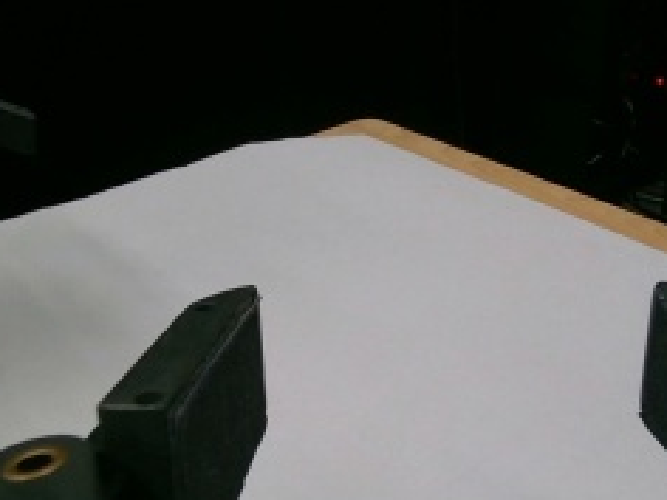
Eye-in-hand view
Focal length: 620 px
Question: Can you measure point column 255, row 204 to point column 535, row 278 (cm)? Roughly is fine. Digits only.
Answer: 26

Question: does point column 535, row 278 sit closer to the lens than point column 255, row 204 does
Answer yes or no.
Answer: Yes

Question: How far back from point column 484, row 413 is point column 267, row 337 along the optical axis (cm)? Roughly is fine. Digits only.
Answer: 8

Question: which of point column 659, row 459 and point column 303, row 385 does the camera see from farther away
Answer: point column 303, row 385

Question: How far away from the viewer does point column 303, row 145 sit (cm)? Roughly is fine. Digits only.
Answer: 68

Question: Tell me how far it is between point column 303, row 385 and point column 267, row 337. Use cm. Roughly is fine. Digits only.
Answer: 5

